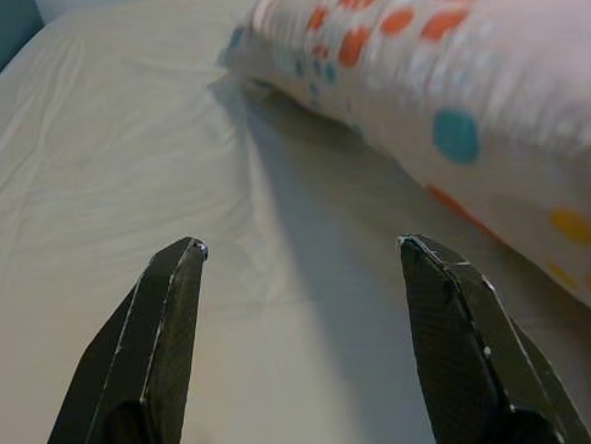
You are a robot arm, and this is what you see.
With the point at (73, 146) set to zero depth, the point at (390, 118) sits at -26.5cm.
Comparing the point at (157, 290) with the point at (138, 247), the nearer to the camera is the point at (157, 290).
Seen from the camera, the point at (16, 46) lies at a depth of 77.6cm.
